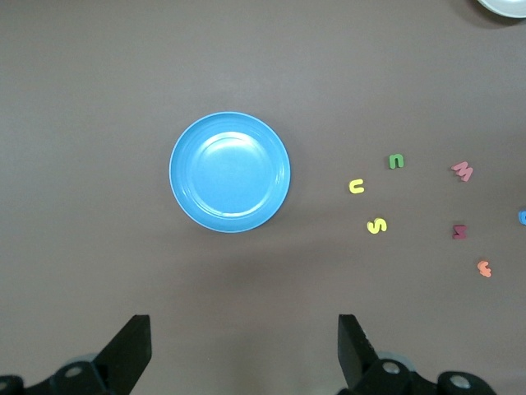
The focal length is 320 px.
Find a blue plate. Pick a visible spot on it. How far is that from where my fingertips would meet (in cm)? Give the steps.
Where the fingertips would meet: at (245, 321), depth ~ 16.4 cm
Blue plate: at (228, 160), depth ~ 53.5 cm
Ahead = object depth - fingertip depth = 53.5 - 16.4 = 37.1 cm
Right of the fingertips ~ -5.1 cm
Down from the fingertips ~ -13.0 cm
Distance = sqrt(ahead**2 + right**2 + down**2) = sqrt(37.1**2 + (-5.1)**2 + (-13.0)**2) = 39.6 cm
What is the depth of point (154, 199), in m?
0.548
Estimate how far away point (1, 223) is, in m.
0.549
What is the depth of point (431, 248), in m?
0.574
